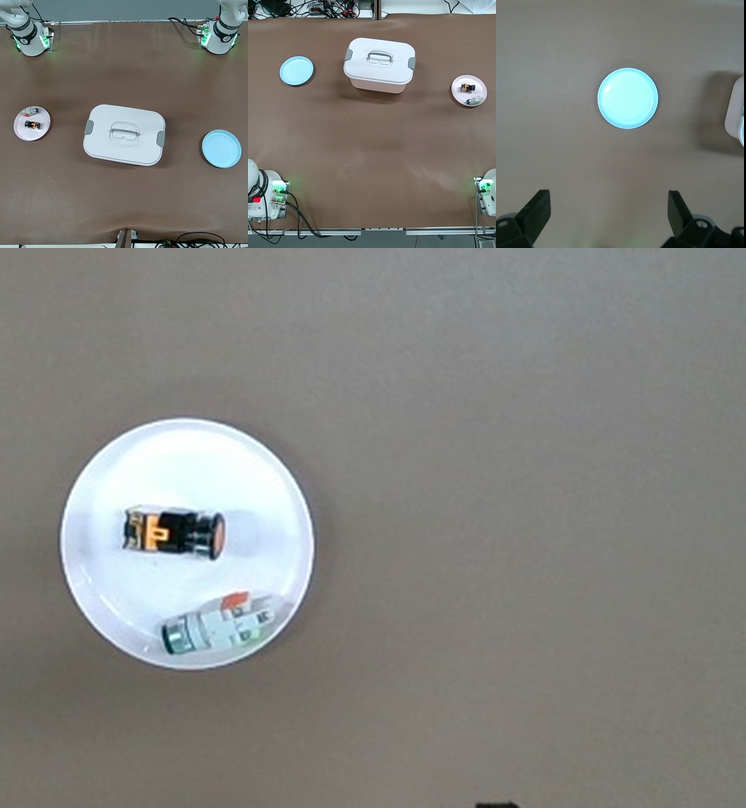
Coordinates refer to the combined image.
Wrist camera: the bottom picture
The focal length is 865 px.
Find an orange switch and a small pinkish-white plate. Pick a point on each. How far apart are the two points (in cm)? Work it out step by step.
Orange switch: at (172, 534), depth ≈ 60.5 cm
Small pinkish-white plate: at (105, 583), depth ≈ 64.9 cm
Gap in the image plane ≈ 6.8 cm
Depth gap = 64.9 - 60.5 = 4.4 cm
Distance = √(gap in the image plane² + depth gap²) = √(6.8² + 4.4²) = 8.1 cm
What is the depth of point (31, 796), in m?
0.68
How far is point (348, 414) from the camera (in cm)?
62.5
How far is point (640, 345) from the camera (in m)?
0.60
